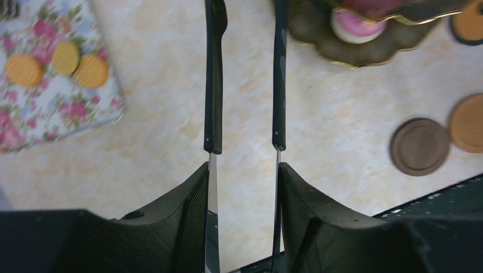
Which direction, left or right, in the image should the pink cake be carried to place it onto the round yellow biscuit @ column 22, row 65?
left
From the viewpoint of someone facing the lens, which side is the pink cake on when compared to the round yellow biscuit, left or right?
left
